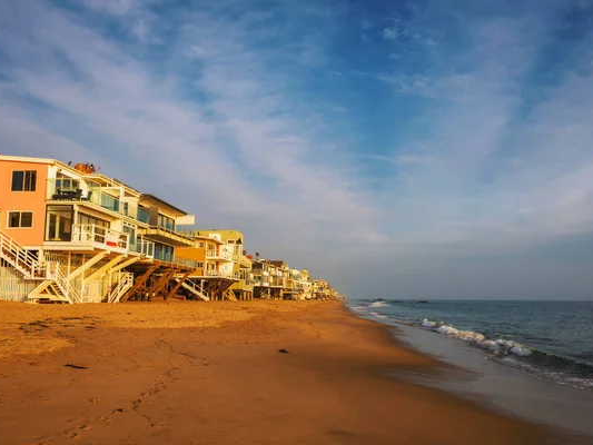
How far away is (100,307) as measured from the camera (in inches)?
1027

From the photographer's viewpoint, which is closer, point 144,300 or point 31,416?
point 31,416

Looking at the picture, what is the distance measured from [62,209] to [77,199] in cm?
112

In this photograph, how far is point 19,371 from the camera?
29.5 ft

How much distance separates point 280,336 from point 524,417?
12.9 meters

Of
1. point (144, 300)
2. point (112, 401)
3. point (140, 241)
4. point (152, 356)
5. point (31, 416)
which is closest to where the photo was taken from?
point (31, 416)

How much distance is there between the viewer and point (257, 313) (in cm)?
3654

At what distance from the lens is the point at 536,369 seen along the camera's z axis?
16.6m

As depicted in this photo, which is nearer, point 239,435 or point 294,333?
point 239,435

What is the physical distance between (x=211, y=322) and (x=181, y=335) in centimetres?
657

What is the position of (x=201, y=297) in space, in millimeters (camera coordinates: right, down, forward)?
(-10749, 8551, 51715)

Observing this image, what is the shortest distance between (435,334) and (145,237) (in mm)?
25159

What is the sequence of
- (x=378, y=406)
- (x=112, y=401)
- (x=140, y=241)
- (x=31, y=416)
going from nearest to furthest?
(x=31, y=416) < (x=112, y=401) < (x=378, y=406) < (x=140, y=241)

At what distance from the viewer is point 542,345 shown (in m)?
26.3

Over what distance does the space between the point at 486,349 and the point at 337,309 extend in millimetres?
49122

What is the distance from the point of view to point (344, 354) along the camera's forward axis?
1745cm

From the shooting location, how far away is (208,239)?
5622 centimetres

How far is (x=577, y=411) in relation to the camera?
1023 centimetres

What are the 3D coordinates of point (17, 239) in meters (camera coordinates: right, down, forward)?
(-16.88, 1.05, 27.61)

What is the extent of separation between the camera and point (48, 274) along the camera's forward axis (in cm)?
2580

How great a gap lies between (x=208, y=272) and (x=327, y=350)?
37.7 metres

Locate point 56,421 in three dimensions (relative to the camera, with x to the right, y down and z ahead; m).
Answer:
(-3.32, 2.74, 6.30)

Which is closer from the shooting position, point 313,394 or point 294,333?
point 313,394
